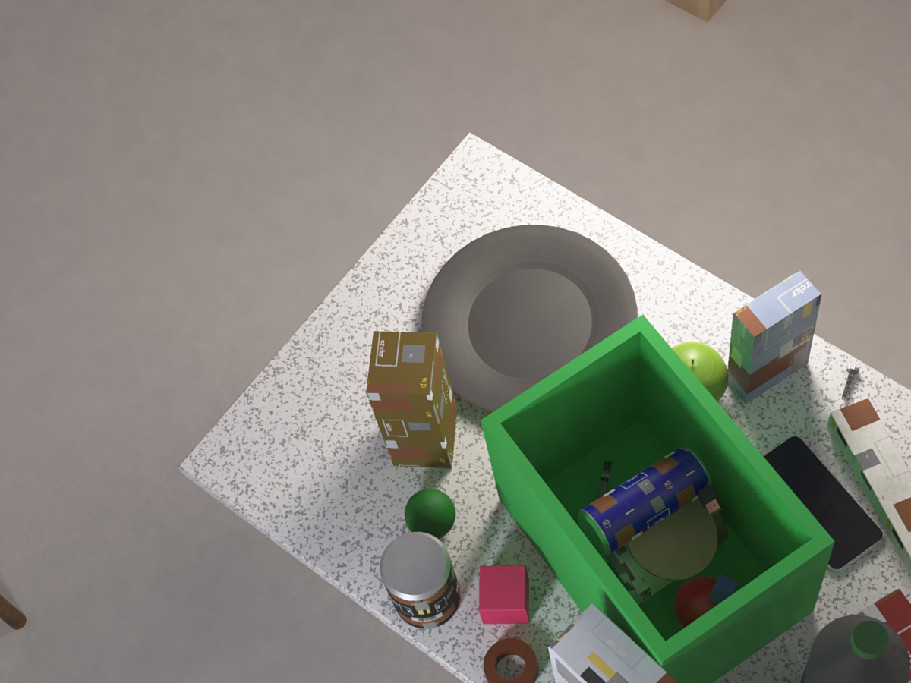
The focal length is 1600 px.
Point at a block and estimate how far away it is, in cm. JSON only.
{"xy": [504, 594], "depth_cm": 168.7}
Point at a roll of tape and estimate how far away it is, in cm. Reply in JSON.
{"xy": [507, 649], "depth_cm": 169.2}
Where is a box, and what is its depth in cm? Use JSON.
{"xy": [772, 336], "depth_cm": 168.8}
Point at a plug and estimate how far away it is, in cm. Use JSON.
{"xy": [709, 499], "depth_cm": 160.1}
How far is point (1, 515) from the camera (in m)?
2.699
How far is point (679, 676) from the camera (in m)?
1.555
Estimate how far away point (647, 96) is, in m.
2.938
